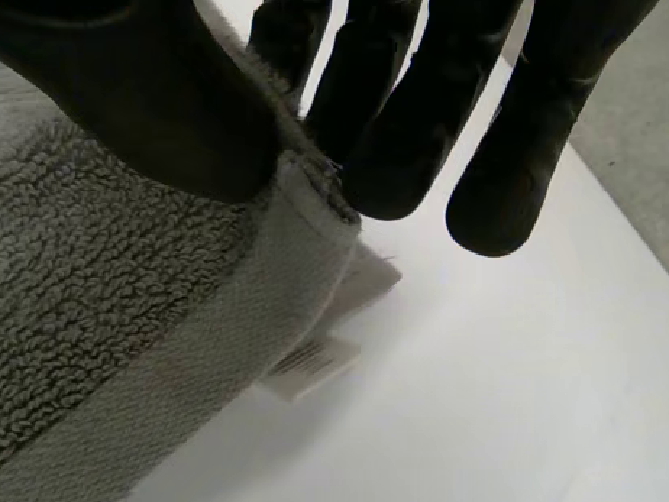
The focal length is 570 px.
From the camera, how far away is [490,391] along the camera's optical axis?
0.280 meters

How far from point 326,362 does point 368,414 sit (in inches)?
1.15

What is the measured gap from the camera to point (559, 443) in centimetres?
29.5

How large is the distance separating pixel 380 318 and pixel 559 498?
4.91 inches

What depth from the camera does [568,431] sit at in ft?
1.000

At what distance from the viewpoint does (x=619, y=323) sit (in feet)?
1.343

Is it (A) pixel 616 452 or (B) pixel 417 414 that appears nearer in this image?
(B) pixel 417 414

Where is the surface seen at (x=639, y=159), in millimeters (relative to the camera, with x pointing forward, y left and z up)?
(521, -273, 82)

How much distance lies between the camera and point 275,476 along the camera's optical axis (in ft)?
0.617

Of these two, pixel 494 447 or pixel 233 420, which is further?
pixel 494 447

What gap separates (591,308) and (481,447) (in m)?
0.182

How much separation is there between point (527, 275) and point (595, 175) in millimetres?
240

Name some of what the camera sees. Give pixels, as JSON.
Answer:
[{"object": "small white label", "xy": [310, 363]}]

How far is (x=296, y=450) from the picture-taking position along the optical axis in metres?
0.198

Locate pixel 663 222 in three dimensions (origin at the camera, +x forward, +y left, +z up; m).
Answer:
(0.524, -0.296, 0.026)

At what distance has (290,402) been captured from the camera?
20.5 centimetres

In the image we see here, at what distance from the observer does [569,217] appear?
1.483 feet

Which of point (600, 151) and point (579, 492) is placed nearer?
point (579, 492)
